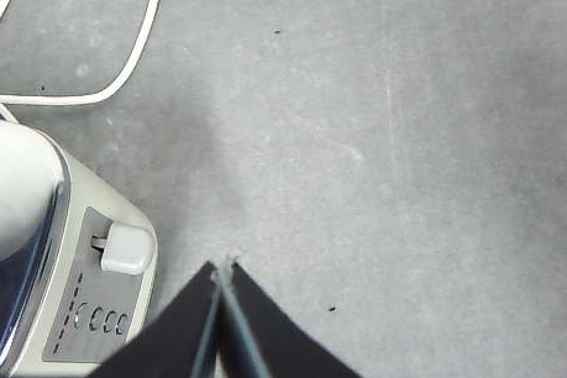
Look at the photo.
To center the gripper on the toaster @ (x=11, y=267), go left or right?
Left
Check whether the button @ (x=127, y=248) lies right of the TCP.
Nope
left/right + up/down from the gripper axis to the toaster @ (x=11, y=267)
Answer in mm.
Left: 108 mm / down: 75 mm
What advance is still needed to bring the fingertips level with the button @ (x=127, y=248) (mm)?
Approx. 161 mm
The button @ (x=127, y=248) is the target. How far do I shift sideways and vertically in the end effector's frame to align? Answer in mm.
Left: 58 mm / down: 86 mm
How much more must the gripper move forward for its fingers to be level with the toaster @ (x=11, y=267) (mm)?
Approx. 125 mm
